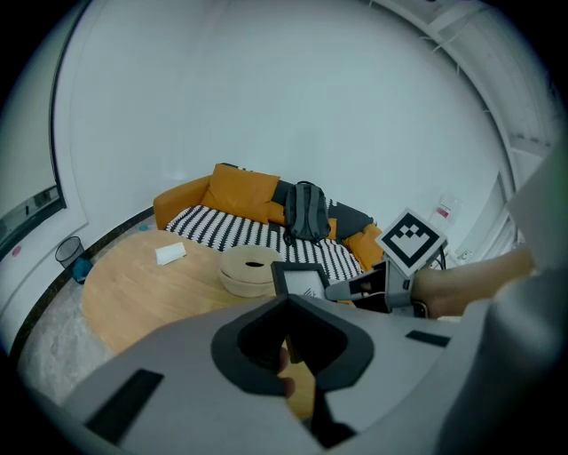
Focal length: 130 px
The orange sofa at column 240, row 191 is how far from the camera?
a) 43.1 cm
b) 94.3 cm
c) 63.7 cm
b
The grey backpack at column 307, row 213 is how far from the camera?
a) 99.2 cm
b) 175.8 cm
a
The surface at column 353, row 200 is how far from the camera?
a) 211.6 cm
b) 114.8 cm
b
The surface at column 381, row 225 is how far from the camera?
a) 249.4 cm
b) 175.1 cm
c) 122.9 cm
c
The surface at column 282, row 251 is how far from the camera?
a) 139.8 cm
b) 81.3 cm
b
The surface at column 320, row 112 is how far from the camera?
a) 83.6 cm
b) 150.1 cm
a
